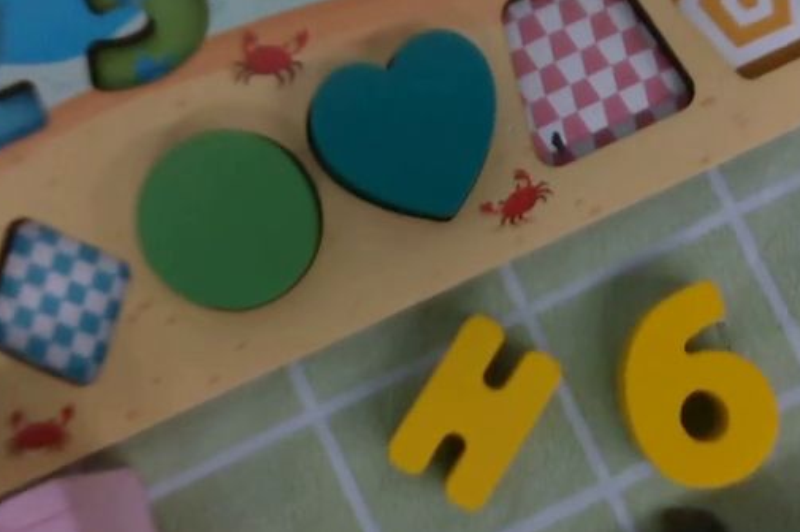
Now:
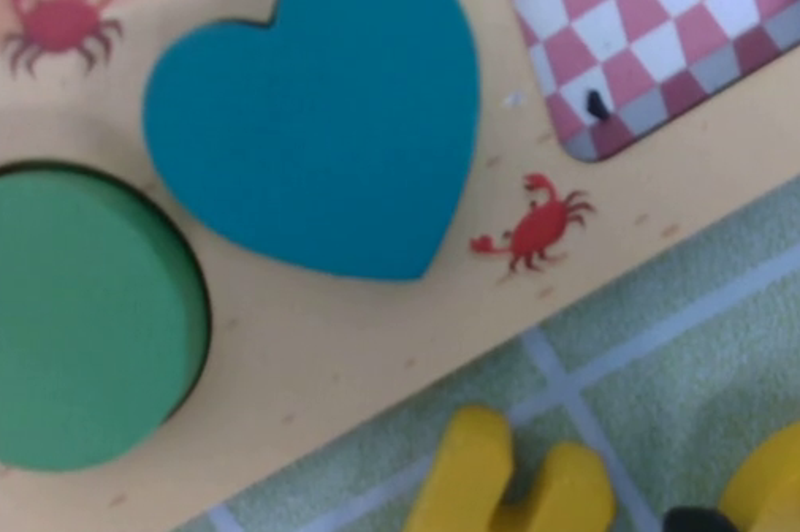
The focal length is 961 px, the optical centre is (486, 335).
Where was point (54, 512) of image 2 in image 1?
[199, 349]
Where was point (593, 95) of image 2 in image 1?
[555, 134]
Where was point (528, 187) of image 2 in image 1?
[516, 177]
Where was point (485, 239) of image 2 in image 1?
[488, 204]
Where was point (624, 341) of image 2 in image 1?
[565, 285]
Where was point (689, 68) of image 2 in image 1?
[609, 127]
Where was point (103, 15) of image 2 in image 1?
[293, 58]
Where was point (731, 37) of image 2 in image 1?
[633, 113]
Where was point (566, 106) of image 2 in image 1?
[540, 140]
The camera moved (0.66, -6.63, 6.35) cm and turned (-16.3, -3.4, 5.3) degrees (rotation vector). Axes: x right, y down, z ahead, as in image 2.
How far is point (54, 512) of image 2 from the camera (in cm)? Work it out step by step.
Match in image 1: (199, 349)
Lens distortion: small
Corrected for the turn = (199, 349) rotated by (16.3, 3.4, -5.3) degrees = (242, 96)
Shift in y = 96 - 512 = -416 px
Pixels from centre = 96 - 335 = -239 px
Depth = (focal length * move down - pixels from centre * move ahead) / shift = (961 * (-6.63) - (-239) * 6.35) / (-416) = (-6371.43 - (-1517.65)) / (-416) = -4853.78 / (-416) = 11.7 cm
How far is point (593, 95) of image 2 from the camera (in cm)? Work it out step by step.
Match in image 1: (555, 134)
Lens distortion: small
Corrected for the turn = (555, 134) rotated by (16.3, 3.4, -5.3) degrees = (589, -190)
Shift in y = -190 - 95 = -285 px
Pixels from centre = -190 - 335 = -525 px
Depth = (focal length * move down - pixels from centre * move ahead) / shift = (961 * (-6.63) - (-525) * 6.35) / (-285) = (-6371.43 - (-3333.75)) / (-285) = -3037.68 / (-285) = 10.7 cm
